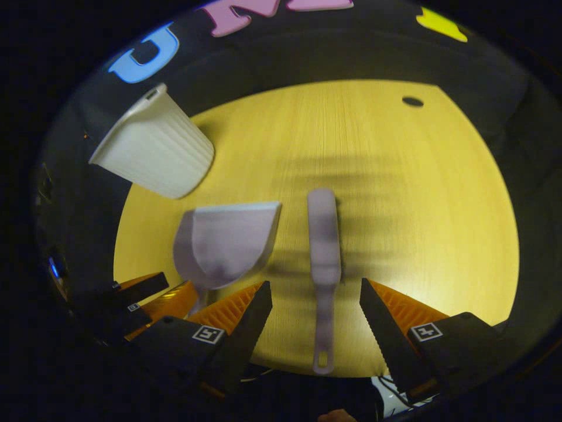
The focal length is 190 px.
How far into the scene is point x=342, y=242, counting from the camera, in inches? Answer: 8.8 inches
How far into the scene is point x=335, y=157, counting from the camera, in inches? Answer: 10.5 inches
What's the distance to point x=184, y=125 from the camera position, in inches? Answer: 10.7 inches
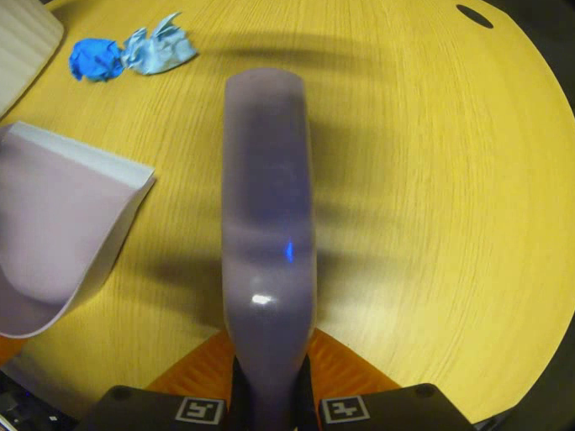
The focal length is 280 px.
How far into the scene is point x=412, y=70, counting from the camera, in inches? Answer: 5.9 inches
How far into the scene is point x=82, y=326, counting from the camera, in inches? Answer: 5.4 inches
What's the distance to point x=300, y=375 from the camera position, in inches? Answer: 3.3 inches
